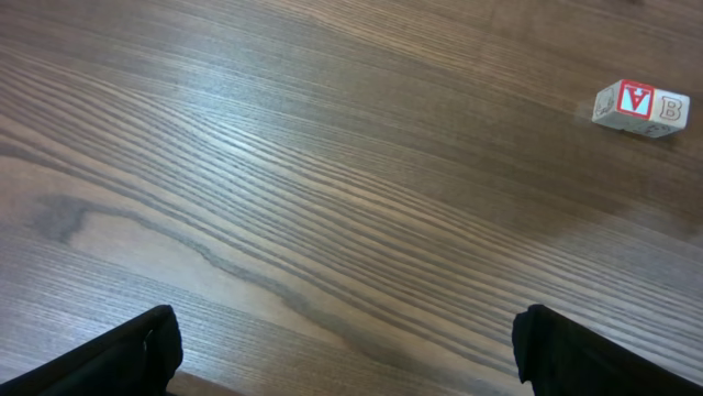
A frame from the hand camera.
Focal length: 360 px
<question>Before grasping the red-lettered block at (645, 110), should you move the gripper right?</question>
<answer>Yes.</answer>
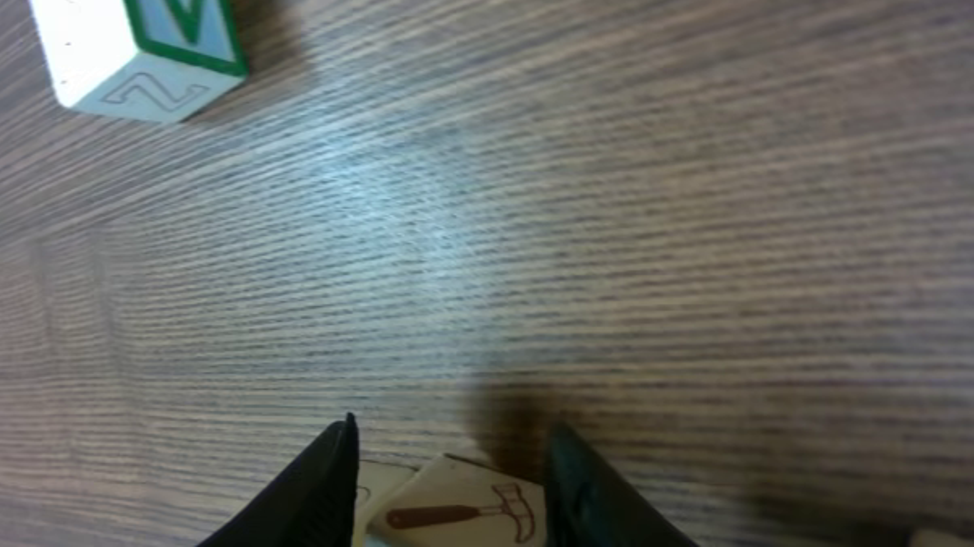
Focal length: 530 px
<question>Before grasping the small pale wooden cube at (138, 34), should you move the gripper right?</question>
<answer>No.</answer>
